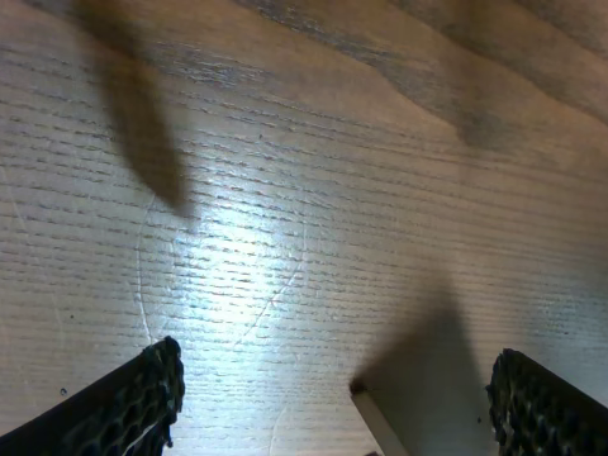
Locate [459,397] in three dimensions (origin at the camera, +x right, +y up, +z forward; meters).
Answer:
(0.075, -0.082, 0.192)

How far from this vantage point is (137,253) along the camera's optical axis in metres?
0.12

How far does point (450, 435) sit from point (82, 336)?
18.2 centimetres

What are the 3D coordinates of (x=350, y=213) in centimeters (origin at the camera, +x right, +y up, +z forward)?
(1.4, 0.4, 12.6)

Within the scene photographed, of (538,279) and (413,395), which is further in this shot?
(413,395)

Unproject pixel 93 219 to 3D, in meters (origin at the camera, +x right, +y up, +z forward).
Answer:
(-0.056, 0.002, 0.115)

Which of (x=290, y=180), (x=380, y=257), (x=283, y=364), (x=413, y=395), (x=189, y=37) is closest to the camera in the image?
(x=189, y=37)

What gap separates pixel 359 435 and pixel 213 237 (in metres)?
0.13

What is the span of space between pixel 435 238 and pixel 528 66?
0.192 ft

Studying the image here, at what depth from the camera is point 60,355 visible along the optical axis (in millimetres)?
140

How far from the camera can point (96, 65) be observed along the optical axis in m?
0.10

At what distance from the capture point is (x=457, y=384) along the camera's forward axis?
0.611 feet

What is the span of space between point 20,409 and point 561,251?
0.670 feet

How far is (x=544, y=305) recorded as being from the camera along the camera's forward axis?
165mm

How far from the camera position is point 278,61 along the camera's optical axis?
0.326ft

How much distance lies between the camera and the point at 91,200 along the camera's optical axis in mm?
112

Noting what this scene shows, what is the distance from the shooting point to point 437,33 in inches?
3.96

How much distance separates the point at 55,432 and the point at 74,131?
2.67 inches

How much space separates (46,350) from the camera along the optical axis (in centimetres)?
13.8

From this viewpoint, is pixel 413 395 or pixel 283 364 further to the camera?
pixel 413 395

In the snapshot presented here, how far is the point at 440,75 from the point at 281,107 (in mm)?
43

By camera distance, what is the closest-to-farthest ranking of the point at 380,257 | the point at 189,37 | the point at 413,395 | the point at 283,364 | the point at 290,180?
the point at 189,37 < the point at 290,180 < the point at 380,257 < the point at 283,364 < the point at 413,395

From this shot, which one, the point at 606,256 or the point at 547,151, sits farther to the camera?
the point at 606,256
